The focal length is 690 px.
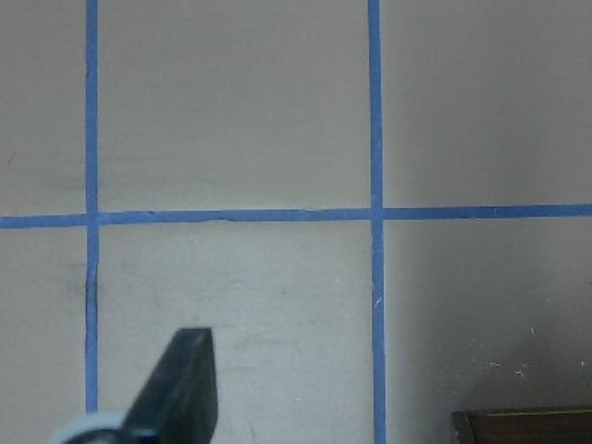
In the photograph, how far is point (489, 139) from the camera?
560 mm

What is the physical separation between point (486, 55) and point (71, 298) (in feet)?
1.325

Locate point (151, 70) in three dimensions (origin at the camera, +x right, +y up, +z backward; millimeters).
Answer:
(-122, 129, -594)

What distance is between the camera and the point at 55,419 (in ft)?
2.015

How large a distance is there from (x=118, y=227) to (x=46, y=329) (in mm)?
104

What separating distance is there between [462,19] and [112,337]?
0.396 meters

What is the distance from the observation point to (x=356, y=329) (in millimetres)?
580

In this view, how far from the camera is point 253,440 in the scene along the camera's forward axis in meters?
0.594

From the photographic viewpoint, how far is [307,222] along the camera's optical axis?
1.909 feet

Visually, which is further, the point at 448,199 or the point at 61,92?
the point at 61,92

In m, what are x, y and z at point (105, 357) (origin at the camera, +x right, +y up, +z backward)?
(-0.157, -0.112, -0.607)

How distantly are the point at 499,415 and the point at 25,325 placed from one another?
1.311 ft

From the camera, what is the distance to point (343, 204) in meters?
0.578

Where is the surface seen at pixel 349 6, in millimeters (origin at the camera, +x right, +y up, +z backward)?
(44, 182, -571)

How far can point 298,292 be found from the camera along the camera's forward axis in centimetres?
58.5

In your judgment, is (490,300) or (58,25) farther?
(58,25)

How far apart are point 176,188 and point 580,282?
346 millimetres

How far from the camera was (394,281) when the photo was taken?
574 millimetres

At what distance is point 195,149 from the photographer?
59.2 cm

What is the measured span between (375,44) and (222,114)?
14.2 centimetres
